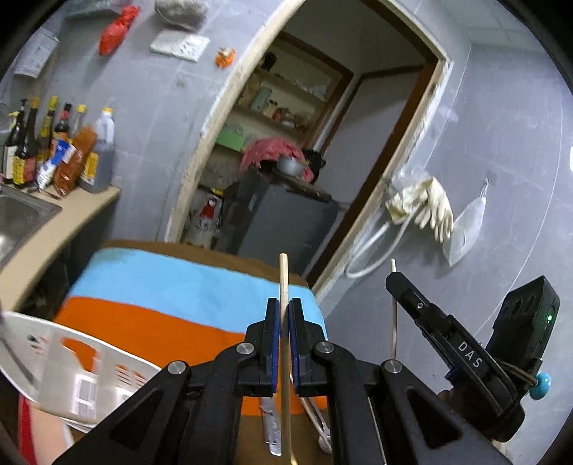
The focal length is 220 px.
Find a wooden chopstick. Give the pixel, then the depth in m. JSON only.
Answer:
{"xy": [283, 279], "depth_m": 0.137}

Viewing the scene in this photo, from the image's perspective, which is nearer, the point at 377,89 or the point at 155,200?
the point at 155,200

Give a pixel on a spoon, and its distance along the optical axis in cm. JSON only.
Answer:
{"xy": [320, 425], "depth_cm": 25.5}

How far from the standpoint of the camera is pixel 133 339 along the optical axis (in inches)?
9.38

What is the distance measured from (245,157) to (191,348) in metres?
1.724

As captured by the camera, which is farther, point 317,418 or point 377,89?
point 377,89

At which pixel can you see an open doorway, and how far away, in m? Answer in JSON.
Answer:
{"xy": [229, 100], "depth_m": 0.548}

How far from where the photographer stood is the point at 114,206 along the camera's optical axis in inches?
23.02

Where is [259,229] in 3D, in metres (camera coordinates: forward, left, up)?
(1.197, 0.130, 0.106)

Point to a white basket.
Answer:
(72, 368)

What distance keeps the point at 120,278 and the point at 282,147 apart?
62.33 inches

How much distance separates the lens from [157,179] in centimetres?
59.7

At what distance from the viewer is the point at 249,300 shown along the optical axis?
43.9cm

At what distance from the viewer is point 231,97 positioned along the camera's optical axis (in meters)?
0.545

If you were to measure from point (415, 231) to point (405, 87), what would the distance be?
3.431ft

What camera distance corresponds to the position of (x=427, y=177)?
0.691 metres

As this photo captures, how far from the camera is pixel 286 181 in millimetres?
1269

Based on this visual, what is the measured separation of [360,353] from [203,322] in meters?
0.791

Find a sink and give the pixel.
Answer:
[18, 218]

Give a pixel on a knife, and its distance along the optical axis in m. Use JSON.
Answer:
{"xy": [269, 429], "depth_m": 0.226}

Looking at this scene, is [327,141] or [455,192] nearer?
[455,192]

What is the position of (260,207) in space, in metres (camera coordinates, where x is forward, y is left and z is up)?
(1.128, 0.118, 0.216)

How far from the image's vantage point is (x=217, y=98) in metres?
0.524
